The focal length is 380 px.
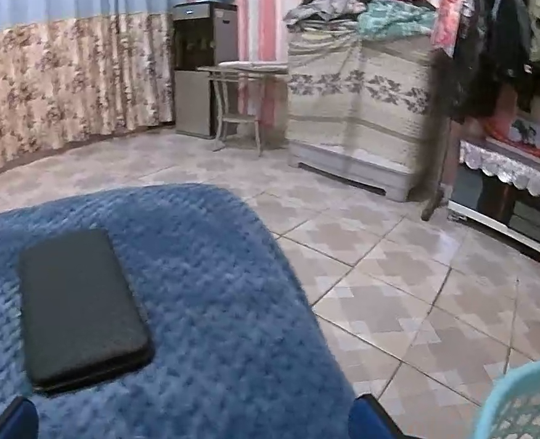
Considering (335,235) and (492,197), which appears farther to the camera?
(492,197)

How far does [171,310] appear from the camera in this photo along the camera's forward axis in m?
0.244

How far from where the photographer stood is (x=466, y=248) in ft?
5.110

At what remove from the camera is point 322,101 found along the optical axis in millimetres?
1960

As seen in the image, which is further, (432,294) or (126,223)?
(432,294)

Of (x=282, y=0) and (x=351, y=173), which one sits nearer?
(x=351, y=173)

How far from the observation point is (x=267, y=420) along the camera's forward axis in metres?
0.177

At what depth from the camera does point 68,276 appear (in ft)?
0.813

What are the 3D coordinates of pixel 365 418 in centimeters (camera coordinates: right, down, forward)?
(2.9, 5.3, 9.3)

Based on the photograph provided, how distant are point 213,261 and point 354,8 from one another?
1.861 meters

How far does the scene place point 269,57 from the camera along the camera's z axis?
8.540 feet

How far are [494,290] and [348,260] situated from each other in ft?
2.013

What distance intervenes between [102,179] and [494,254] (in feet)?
6.612

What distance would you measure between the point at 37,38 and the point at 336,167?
2.023m

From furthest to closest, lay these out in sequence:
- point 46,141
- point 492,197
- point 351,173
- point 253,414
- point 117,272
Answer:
point 46,141 > point 351,173 > point 492,197 > point 117,272 > point 253,414

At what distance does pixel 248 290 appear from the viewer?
0.274 meters

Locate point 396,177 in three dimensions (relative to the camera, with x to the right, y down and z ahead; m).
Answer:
(0.656, -0.232, 1.882)

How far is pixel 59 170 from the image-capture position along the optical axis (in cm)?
204.2

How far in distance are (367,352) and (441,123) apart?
1.451 metres

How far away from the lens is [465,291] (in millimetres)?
1237

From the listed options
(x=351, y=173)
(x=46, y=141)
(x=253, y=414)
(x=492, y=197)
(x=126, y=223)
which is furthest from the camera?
(x=46, y=141)

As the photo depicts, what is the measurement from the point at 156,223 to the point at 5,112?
7.685ft

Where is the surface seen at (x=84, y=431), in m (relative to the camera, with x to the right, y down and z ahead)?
(-0.092, 0.107, 0.154)
